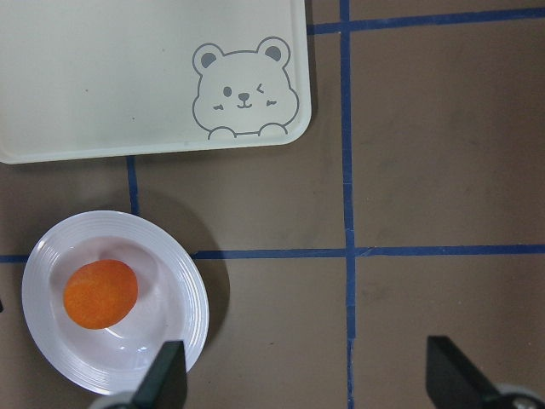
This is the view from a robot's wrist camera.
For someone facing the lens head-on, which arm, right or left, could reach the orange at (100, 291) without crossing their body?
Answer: right
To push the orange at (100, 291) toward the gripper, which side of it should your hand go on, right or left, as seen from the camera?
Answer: left
